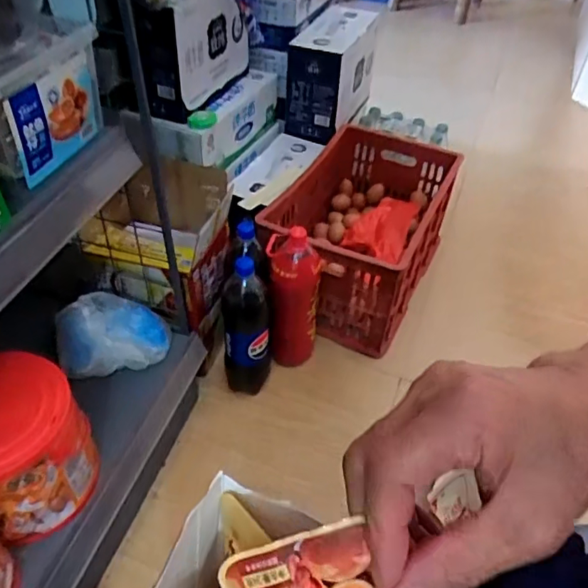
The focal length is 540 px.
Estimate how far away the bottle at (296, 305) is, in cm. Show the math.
Edge pixels: (292, 226), (301, 365)
Physical size ≈ 26.1 cm
Size in the image = √((301 - 292)² + (365 - 226)²) = 139 px
Distance from the camera = focal length · physical size / size in the image = 540 · 26.1 / 139 = 101.4 cm
